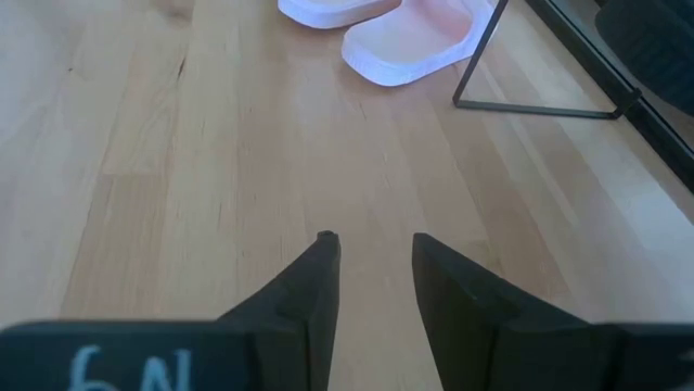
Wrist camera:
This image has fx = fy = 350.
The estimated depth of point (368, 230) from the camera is 25.8 centimeters.
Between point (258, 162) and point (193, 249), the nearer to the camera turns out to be point (193, 249).
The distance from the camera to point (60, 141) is 25.7 centimeters.
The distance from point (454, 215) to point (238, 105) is 20.5 centimeters.
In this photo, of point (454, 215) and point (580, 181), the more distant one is point (580, 181).
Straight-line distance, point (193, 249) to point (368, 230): 11.9 centimeters.
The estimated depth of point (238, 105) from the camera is 30.8 centimeters.
